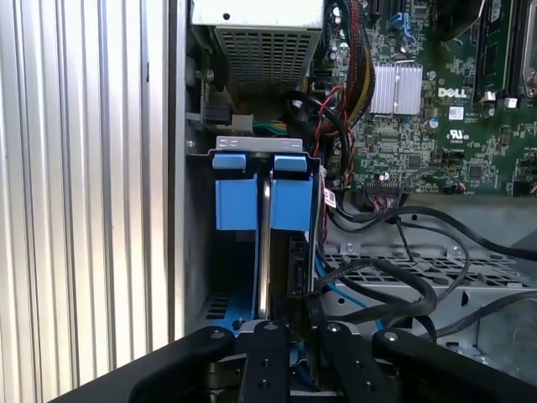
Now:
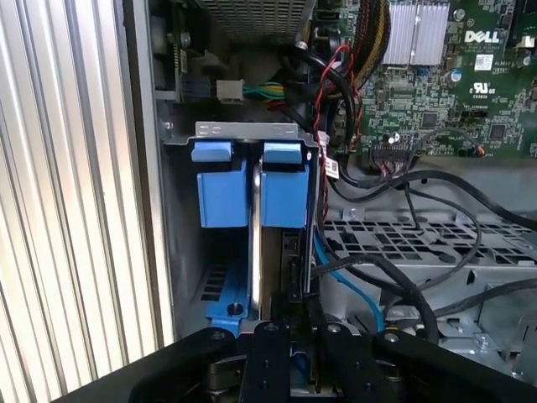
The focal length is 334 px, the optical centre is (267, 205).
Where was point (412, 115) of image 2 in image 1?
[399, 156]
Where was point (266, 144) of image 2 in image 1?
[276, 156]
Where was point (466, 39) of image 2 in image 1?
[440, 94]
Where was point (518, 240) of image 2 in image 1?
[506, 270]
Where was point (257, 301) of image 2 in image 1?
[264, 310]
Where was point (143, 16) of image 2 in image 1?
[183, 50]
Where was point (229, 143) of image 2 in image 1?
[244, 155]
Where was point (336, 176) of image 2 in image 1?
[334, 206]
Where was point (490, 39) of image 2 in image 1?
[459, 94]
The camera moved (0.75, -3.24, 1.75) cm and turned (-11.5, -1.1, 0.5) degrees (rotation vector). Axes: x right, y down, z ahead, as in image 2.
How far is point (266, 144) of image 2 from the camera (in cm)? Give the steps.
Match in image 1: (276, 156)
Lens distortion: small
Corrected for the turn = (276, 156) rotated by (11.5, 1.1, -0.5) degrees = (282, 84)
Shift in y = 84 - 144 = -60 px
Pixels from centre = 84 - 205 = -121 px
Depth = (focal length * move down - pixels from centre * move ahead) / shift = (334 * (-3.24) - (-121) * 1.75) / (-60) = (-1082.16 - (-211.75)) / (-60) = -870.41 / (-60) = 14.5 cm
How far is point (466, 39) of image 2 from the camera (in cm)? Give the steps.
Match in image 1: (440, 94)
Lens distortion: small
Corrected for the turn = (440, 94) rotated by (11.5, 1.1, -0.5) degrees = (464, 10)
Shift in y = 10 - 39 = -29 px
Pixels from centre = 10 - 205 = -195 px
Depth = (focal length * move down - pixels from centre * move ahead) / shift = (334 * (-3.24) - (-195) * 1.75) / (-29) = (-1082.16 - (-341.25)) / (-29) = -740.91 / (-29) = 25.5 cm
